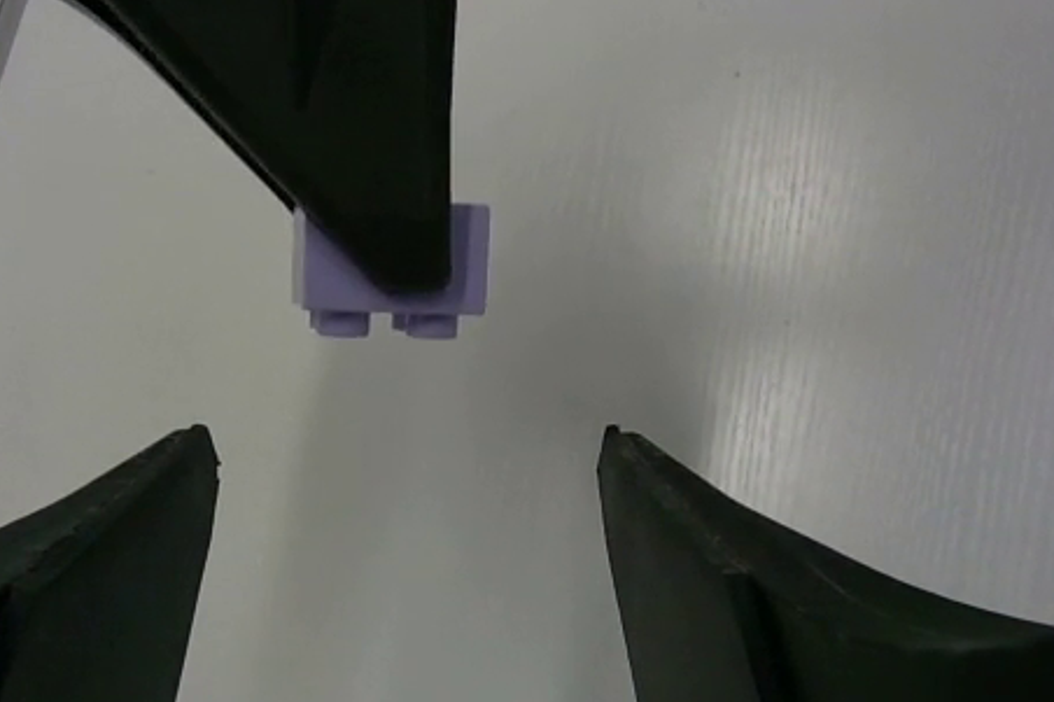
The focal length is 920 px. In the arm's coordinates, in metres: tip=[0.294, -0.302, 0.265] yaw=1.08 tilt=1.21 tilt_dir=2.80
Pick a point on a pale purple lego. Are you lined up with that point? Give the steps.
Pale purple lego: at (339, 299)
Spot straight below the gripper: (665, 560)
Offset right in the picture ~ -0.008 m
Offset up in the picture ~ 0.026 m
Picture right, in the arm's axes = (cos(yaw), sin(yaw)) = (cos(1.08), sin(1.08)) = (0.471, 0.882)
Picture up, in the arm's axes = (-sin(yaw), cos(yaw)) = (-0.882, 0.471)
Move = offset right * picture right + offset up * picture up = -0.008 * (0.471, 0.882) + 0.026 * (-0.882, 0.471) = (-0.027, 0.005) m
Goal = tip + move = (0.294, -0.302) + (-0.027, 0.005) = (0.267, -0.297) m
Distance to move = sqrt((-0.027)**2 + 0.005**2) = 0.027 m
Lined up (within 0.02 m)? 0.027 >= 0.02, so no
